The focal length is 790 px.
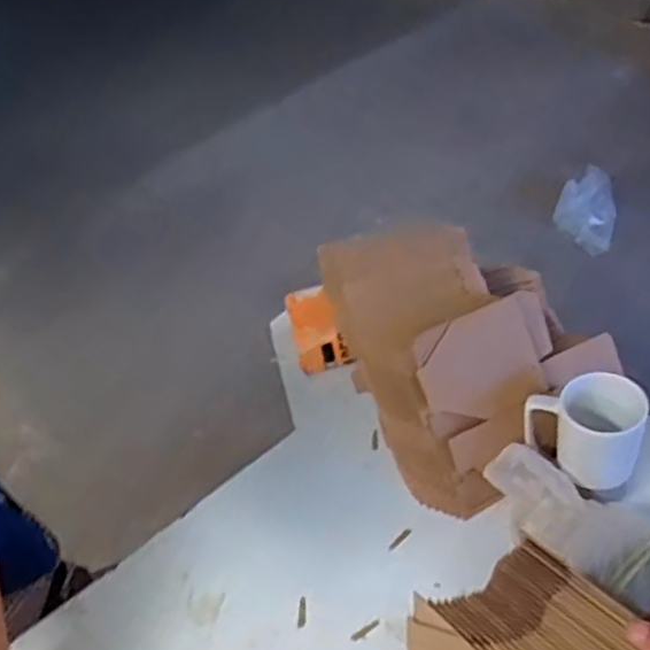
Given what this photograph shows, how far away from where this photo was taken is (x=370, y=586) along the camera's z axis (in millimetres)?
808

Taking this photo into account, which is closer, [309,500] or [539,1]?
[309,500]

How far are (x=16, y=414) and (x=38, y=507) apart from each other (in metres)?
0.243

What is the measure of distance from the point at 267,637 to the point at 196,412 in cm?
132.9

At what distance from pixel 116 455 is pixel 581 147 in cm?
141.3

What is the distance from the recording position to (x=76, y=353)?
6.594 ft

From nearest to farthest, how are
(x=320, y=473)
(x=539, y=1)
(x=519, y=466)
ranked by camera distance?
1. (x=519, y=466)
2. (x=320, y=473)
3. (x=539, y=1)

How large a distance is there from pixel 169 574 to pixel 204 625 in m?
0.072

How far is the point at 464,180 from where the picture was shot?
2238 millimetres

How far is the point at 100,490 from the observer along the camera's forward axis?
2063 millimetres

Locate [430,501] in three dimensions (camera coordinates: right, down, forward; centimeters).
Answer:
(11.7, 19.6, 85.7)

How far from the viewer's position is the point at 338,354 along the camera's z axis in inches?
40.36

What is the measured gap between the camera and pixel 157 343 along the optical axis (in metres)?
2.035

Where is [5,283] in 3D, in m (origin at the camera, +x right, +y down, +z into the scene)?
(-0.791, -0.096, 2.061)

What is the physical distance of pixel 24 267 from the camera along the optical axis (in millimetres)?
2008

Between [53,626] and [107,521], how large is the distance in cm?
130.3

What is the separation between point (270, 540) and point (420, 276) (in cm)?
34.0

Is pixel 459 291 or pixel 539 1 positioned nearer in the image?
pixel 459 291

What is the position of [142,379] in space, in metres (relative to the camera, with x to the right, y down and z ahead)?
(-0.455, 0.144, 2.045)

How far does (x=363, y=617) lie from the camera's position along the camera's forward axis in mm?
784

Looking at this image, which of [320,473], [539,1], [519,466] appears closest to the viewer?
[519,466]

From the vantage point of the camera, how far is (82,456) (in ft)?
6.755
